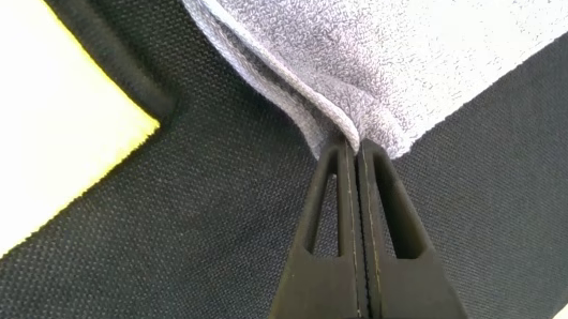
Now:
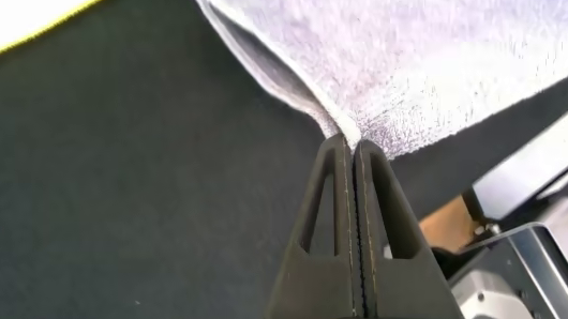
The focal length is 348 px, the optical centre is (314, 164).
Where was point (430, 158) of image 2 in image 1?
[542, 296]
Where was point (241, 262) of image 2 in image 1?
out of view
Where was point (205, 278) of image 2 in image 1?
out of view
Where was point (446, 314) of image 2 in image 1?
on the gripper
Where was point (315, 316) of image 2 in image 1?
on the gripper
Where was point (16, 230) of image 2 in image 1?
out of view
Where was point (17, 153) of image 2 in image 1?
out of view
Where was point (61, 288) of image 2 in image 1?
out of view
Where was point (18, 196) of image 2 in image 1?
out of view
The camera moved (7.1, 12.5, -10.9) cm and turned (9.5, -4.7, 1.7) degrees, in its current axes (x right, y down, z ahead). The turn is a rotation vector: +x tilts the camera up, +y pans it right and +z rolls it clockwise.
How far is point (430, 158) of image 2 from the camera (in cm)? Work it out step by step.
Match in image 1: (542, 296)
Lens distortion: small
Corrected for the turn = (542, 296) rotated by (-9.5, 4.7, -1.7) degrees = (613, 370)
Disparity in y = 370 − 158 = 212 px
Pixels from centre = 370 − 164 = 206 px
Depth = (focal length × move down − pixels from centre × move ahead) / disparity = (348 × 12.5 − 206 × (-10.9)) / 212 = (4350 − (-2245.4)) / 212 = 6595.4 / 212 = 31.1 cm
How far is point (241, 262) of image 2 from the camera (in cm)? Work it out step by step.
Match in image 1: out of view, so can't triangulate
Estimated depth ≈ 25.1 cm
